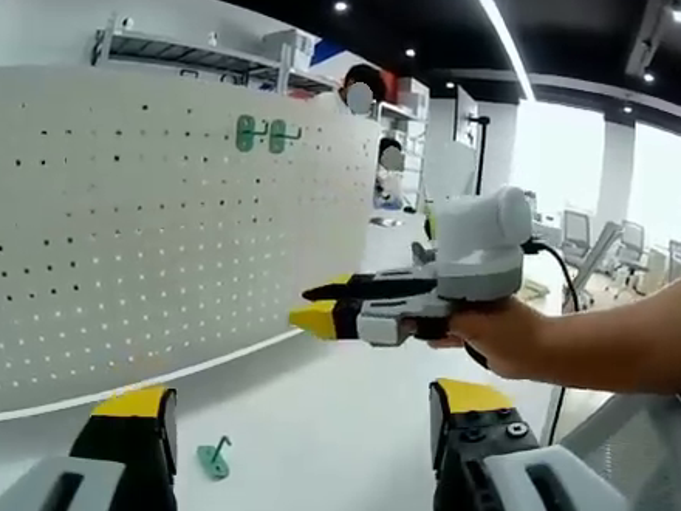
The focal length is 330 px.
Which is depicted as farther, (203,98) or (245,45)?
(245,45)

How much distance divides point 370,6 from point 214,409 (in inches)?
152.75

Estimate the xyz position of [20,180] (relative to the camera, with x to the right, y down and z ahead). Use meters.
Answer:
(-0.278, -0.062, 0.177)

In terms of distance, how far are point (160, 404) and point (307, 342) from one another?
0.45 meters

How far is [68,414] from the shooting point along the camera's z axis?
24.5 cm

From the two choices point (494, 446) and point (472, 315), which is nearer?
point (494, 446)

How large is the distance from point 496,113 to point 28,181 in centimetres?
597.3

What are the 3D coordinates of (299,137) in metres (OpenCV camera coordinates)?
(-0.054, -0.163, 0.427)

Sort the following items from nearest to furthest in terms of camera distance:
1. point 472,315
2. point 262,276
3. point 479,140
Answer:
point 472,315 → point 262,276 → point 479,140

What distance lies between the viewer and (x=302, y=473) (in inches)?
10.96

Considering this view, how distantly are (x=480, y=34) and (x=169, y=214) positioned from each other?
436.0 centimetres

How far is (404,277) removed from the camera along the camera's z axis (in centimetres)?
27.2

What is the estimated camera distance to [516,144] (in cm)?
468.9

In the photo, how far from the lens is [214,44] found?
1929 mm

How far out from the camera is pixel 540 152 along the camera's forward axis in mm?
4466

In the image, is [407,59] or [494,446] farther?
[407,59]

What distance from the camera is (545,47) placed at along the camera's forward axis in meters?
2.88

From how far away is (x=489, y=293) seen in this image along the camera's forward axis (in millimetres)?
206

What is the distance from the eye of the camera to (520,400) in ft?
1.36

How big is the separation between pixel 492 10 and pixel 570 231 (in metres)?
2.45

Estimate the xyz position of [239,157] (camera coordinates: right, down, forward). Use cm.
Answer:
(-11.9, -11.6, 36.2)

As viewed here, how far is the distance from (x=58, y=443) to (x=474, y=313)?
0.42 m

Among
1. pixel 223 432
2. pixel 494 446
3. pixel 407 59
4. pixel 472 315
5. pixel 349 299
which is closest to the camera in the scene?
pixel 494 446
